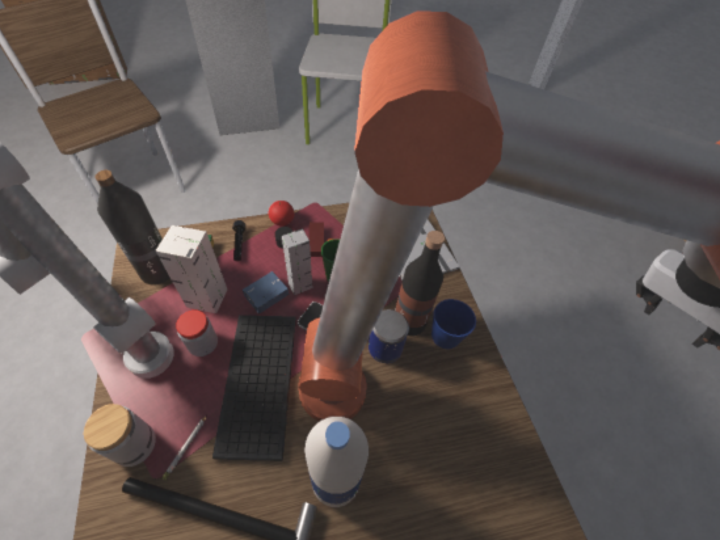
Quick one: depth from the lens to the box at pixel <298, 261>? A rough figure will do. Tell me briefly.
898 millimetres from the camera.
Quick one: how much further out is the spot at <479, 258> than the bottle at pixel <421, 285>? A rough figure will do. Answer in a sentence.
The spot at <479, 258> is 1223 millimetres farther back.
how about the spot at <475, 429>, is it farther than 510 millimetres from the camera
yes
